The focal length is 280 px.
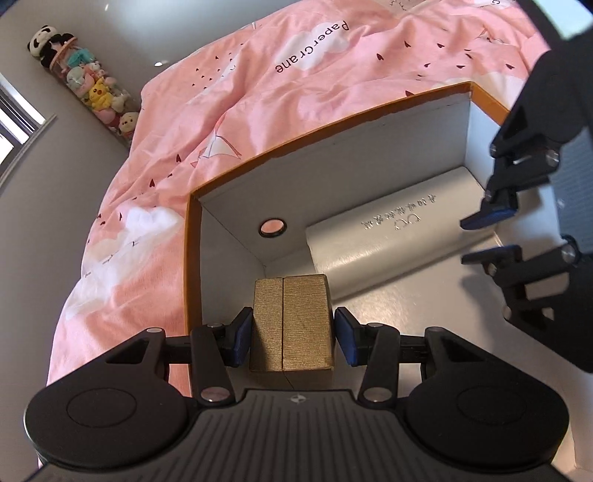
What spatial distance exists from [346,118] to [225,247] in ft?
0.391

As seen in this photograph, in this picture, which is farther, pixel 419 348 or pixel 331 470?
pixel 419 348

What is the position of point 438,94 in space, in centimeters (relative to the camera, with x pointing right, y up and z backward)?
(9.2, 10.1, -14.4)

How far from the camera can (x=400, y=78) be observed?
292mm

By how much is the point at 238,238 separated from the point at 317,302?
10.5cm

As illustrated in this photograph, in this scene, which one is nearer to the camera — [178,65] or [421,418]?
[421,418]

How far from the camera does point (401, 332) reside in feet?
0.624

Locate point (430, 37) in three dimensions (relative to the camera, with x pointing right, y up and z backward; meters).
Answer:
(0.226, 0.357, -0.325)

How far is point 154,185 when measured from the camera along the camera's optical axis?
0.419 metres

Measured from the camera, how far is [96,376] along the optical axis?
55mm

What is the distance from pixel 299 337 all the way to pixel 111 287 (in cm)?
20.7

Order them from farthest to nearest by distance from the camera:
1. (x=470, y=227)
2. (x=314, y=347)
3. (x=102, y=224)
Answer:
(x=102, y=224), (x=470, y=227), (x=314, y=347)

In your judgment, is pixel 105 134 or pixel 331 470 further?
pixel 105 134

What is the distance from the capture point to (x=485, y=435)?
0.039 metres

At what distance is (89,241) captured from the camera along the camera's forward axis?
0.340m

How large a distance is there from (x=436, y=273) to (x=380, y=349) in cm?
14.2

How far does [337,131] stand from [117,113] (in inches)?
74.55

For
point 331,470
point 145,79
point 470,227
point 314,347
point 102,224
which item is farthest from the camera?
point 145,79

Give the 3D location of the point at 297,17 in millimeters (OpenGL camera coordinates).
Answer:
(-1, 492, -436)

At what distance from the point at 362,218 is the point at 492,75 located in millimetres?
298

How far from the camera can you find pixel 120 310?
0.618ft

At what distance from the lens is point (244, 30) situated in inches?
27.53

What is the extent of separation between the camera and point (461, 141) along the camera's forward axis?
0.179 metres
